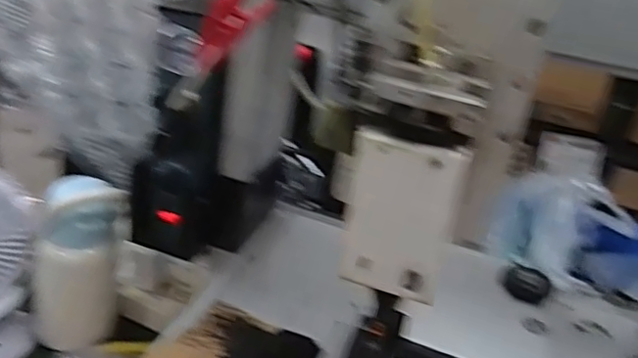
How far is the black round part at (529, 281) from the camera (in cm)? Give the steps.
Edges: (502, 275), (550, 293)
Real span ≈ 4.8 cm
Span in the image = √((550 − 502)² + (293 − 275)²) = 51 px
Focal length ≈ 600 px
Depth = focal length × real span / span in the image = 600 × 4.8 / 51 = 56.5 cm
